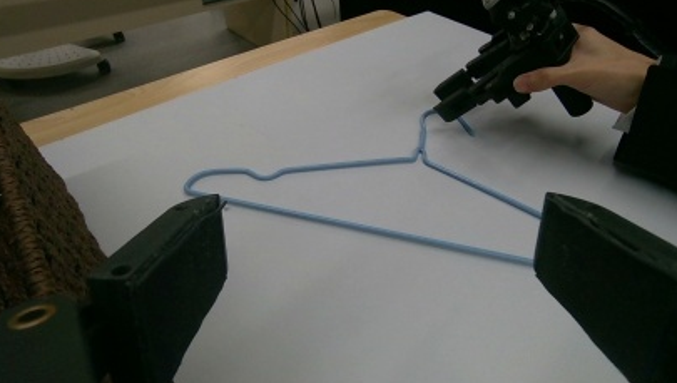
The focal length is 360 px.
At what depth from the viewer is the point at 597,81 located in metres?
0.321

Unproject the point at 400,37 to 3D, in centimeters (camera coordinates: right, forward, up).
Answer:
(9.8, 56.7, 24.2)

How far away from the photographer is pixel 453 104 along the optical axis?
1.235 feet

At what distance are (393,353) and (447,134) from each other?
247 millimetres

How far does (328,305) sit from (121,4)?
1.410m

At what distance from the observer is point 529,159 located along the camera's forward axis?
14.36 inches

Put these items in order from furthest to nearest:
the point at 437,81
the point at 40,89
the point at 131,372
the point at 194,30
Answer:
1. the point at 194,30
2. the point at 40,89
3. the point at 437,81
4. the point at 131,372

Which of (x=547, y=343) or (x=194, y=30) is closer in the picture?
(x=547, y=343)

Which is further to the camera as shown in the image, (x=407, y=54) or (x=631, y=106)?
(x=407, y=54)

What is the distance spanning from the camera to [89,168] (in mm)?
342

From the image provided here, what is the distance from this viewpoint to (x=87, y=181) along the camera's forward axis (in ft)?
1.083

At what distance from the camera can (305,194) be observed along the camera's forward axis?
0.324 m

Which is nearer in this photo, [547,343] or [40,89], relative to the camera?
[547,343]

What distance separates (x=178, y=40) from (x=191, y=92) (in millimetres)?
1740

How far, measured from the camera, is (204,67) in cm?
52.4

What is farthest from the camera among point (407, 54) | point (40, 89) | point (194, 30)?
point (194, 30)

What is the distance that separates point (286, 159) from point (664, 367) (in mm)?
320

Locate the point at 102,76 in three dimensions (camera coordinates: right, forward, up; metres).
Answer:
(-1.076, 1.655, 0.527)

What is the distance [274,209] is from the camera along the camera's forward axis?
0.308 m

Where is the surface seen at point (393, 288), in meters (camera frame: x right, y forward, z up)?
(0.040, 0.261, -0.070)

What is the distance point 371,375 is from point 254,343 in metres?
0.076

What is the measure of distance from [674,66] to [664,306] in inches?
13.38

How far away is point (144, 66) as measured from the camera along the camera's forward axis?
1731 mm
